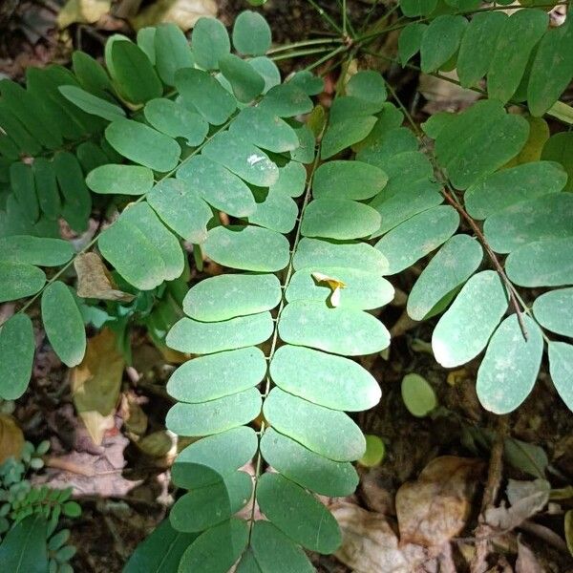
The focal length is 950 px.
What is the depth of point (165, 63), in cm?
30.7
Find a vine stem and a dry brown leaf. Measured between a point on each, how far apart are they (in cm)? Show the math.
Vine stem: pixel (277, 328), depth ≈ 25.2 cm
Dry brown leaf: pixel (97, 384), depth ≈ 35.7 cm
Difference across the image ≈ 7.3 cm
Depth difference = 35.7 - 25.2 = 10.5 cm
Straight-line distance = √(difference across the image² + depth difference²) = √(7.3² + 10.5²) = 12.8 cm
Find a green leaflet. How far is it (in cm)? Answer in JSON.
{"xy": [332, 328], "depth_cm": 24.6}
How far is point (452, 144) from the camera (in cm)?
26.6
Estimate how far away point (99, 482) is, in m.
0.352
